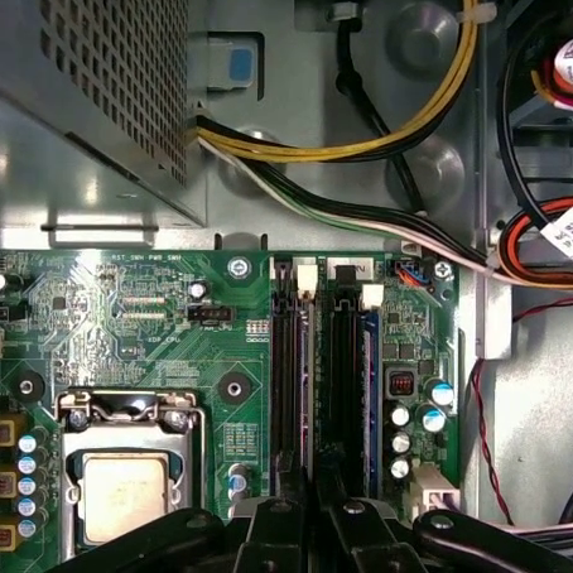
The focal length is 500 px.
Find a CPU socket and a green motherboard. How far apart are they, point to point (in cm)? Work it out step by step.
CPU socket: at (133, 443), depth: about 17.4 cm
Green motherboard: at (1, 346), depth: about 17.8 cm
Gap across the image: about 5.9 cm
Depth gap = 17.8 - 17.4 = 0.4 cm
Distance = sqrt(gap across the image^2 + depth gap^2) = sqrt(5.9^2 + 0.4^2) = 5.9 cm
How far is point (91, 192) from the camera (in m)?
0.111
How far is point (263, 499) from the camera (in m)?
0.115
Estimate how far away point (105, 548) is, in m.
0.086
